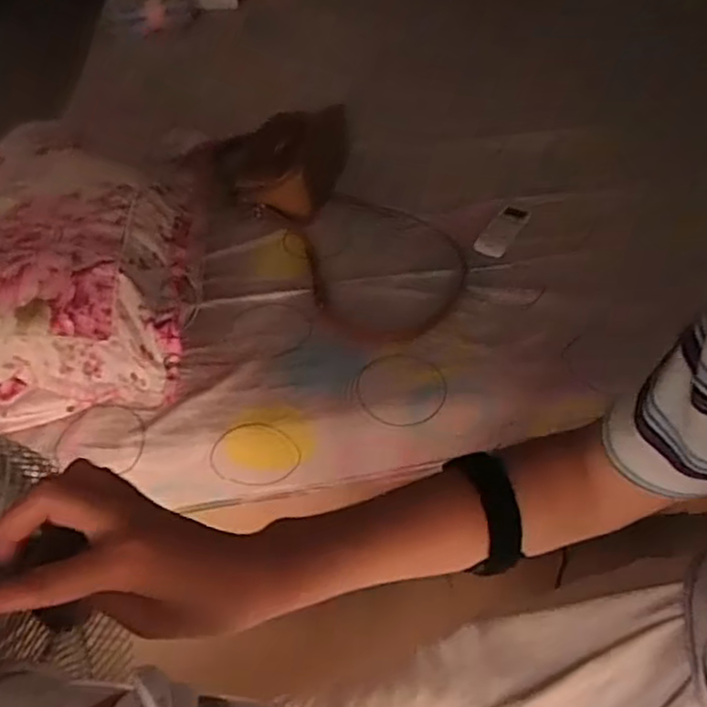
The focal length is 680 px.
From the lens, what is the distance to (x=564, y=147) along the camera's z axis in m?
1.491

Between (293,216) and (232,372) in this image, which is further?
(293,216)

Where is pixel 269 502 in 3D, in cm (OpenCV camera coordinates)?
(-11.5, 20.3, 92.8)

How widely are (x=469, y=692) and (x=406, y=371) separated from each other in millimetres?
427

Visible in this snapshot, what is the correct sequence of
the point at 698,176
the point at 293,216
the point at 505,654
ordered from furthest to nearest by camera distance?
the point at 698,176, the point at 293,216, the point at 505,654

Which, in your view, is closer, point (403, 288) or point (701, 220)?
point (403, 288)

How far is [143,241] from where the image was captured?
90.5 cm

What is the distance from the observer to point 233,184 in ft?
3.881

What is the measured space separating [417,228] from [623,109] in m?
0.688

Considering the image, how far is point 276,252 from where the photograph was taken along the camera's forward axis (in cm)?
111.5

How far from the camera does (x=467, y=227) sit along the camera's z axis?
1132mm

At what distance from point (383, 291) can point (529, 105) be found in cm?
64.9

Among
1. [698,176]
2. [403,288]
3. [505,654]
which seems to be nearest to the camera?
[505,654]

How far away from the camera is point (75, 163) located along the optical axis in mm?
998

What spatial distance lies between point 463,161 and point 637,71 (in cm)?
40.0

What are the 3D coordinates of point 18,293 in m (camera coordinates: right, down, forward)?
(-0.402, -0.072, 0.819)

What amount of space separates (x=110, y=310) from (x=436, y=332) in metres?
0.432

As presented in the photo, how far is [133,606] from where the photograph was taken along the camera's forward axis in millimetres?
320

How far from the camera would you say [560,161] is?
4.991ft

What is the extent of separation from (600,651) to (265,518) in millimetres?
518

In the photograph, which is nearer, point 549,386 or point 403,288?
point 549,386

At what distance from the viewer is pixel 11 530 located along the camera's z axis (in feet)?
1.024

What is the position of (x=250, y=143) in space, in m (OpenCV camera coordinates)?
(-0.192, -0.392, 1.278)
